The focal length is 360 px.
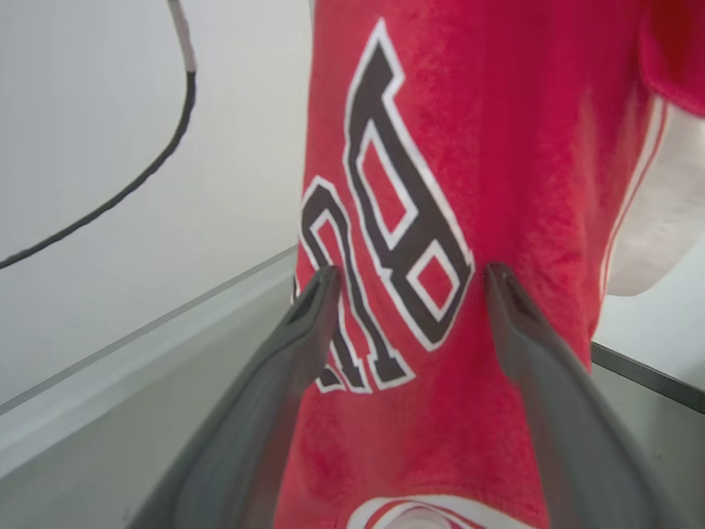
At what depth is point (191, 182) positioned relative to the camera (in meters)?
0.63

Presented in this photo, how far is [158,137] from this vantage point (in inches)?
21.95

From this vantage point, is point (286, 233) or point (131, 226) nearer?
point (131, 226)

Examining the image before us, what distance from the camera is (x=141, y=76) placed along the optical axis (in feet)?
1.69

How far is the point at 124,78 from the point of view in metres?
0.51

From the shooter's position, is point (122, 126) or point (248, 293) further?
point (248, 293)

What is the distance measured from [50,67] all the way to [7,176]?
0.467ft

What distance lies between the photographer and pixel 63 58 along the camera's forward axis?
0.46 metres

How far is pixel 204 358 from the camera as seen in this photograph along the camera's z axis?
749mm

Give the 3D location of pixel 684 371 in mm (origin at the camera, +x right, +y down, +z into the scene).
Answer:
(510, 166, 496)

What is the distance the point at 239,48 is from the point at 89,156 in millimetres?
281

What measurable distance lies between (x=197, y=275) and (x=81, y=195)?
0.22 meters

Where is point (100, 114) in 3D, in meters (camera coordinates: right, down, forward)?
(-0.333, -0.199, 0.504)

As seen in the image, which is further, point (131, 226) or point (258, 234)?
point (258, 234)

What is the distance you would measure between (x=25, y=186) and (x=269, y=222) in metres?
0.37

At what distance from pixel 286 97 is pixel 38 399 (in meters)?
0.63

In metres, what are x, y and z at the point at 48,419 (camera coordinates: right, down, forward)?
(-0.465, 0.238, 0.587)

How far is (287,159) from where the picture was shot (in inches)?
28.92

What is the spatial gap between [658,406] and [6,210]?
3.256 ft

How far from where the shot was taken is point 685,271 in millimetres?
443

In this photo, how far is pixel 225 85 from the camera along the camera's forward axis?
605 millimetres
